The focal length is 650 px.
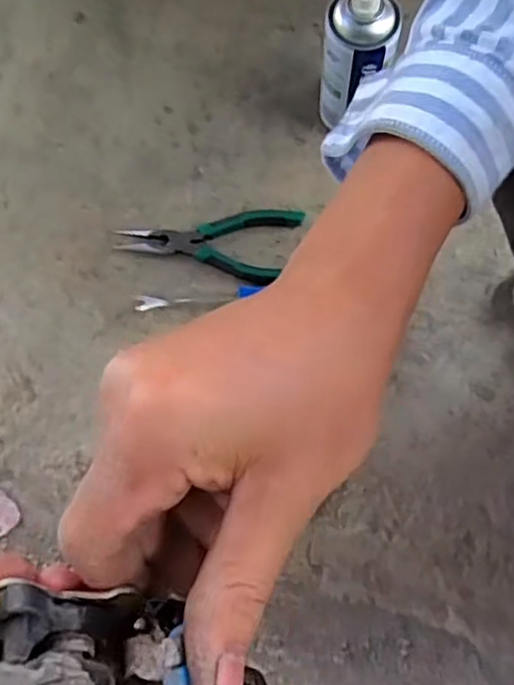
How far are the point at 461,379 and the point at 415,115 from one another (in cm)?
45.7

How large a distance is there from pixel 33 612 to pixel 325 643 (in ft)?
1.734

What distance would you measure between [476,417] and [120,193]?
0.430 m

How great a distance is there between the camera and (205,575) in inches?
7.29

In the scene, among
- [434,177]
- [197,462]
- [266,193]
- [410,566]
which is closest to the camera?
[197,462]

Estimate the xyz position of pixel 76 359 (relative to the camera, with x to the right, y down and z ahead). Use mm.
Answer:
(-181, 15, 666)

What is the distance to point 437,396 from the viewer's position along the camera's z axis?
2.083 ft

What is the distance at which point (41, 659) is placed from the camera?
17.3 centimetres

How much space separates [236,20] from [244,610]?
27.00 inches

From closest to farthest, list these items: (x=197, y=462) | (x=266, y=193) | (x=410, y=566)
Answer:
(x=197, y=462) → (x=410, y=566) → (x=266, y=193)

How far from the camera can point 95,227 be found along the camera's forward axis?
68.6 cm

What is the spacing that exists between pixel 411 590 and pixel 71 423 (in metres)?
0.360

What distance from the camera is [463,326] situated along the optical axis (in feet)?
2.103

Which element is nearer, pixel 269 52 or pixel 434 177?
pixel 434 177

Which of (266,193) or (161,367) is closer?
(161,367)

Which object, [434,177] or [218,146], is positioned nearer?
[434,177]

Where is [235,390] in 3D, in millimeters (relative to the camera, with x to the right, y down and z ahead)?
(-6, 13, 183)

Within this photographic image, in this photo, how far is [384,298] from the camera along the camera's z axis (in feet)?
0.686

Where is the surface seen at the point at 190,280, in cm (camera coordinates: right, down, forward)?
(-6.8, -6.6, 67.0)

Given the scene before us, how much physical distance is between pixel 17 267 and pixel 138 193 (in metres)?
0.147

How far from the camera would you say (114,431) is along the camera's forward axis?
0.596 ft

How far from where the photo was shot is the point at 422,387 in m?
0.635

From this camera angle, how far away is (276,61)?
70.8 centimetres
